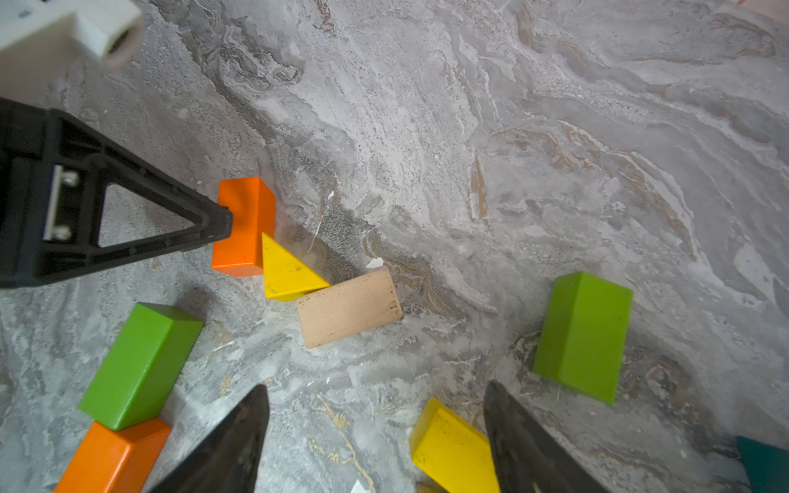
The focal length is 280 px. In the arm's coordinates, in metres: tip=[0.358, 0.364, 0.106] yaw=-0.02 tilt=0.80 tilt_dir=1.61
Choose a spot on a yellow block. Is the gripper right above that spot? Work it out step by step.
Yellow block: pixel (291, 279)
Going straight down, the gripper lands at: (388, 374)
Gap right in the image ≈ -0.058 m
Gap up in the image ≈ 0.052 m
Image right, in the arm's axes = (cos(yaw), sin(yaw)) = (cos(-0.02), sin(-0.02)) = (1.000, -0.020)
Image up, in the arm's axes = (-sin(yaw), cos(yaw)) = (0.020, 1.000)
Move = gap right · image right + gap up · image up = -0.058 · (1.000, -0.020) + 0.052 · (0.020, 1.000) = (-0.057, 0.053) m
Goal = tip + move = (0.358, 0.364) + (-0.057, 0.053) = (0.301, 0.417) m
Length of the move = √((-0.057)² + 0.053²) = 0.078 m
Lined up (within 0.02 m)? 0.078 ≥ 0.02, so no
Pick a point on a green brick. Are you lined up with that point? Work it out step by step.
Green brick: pixel (130, 387)
Going straight down, the gripper lands at: (388, 374)
Gap right in the image ≈ -0.149 m
Gap up in the image ≈ -0.006 m
Image right, in the arm's axes = (cos(yaw), sin(yaw)) = (cos(-0.02), sin(-0.02)) = (1.000, -0.020)
Image up, in the arm's axes = (-sin(yaw), cos(yaw)) = (0.020, 1.000)
Move = gap right · image right + gap up · image up = -0.149 · (1.000, -0.020) + (-0.006) · (0.020, 1.000) = (-0.149, -0.003) m
Goal = tip + move = (0.358, 0.364) + (-0.149, -0.003) = (0.209, 0.361) m
Length of the move = √((-0.149)² + (-0.003)²) = 0.149 m
Lined up (within 0.02 m)? 0.149 ≥ 0.02, so no
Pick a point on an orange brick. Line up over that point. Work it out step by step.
Orange brick: pixel (113, 459)
Going straight down, the gripper lands at: (388, 374)
Gap right in the image ≈ -0.149 m
Gap up in the image ≈ -0.039 m
Image right, in the arm's axes = (cos(yaw), sin(yaw)) = (cos(-0.02), sin(-0.02)) = (1.000, -0.020)
Image up, in the arm's axes = (-sin(yaw), cos(yaw)) = (0.020, 1.000)
Move = gap right · image right + gap up · image up = -0.149 · (1.000, -0.020) + (-0.039) · (0.020, 1.000) = (-0.150, -0.036) m
Goal = tip + move = (0.358, 0.364) + (-0.150, -0.036) = (0.208, 0.328) m
Length of the move = √((-0.150)² + (-0.036)²) = 0.154 m
Lined up already (within 0.02 m)? 0.154 ≥ 0.02, so no
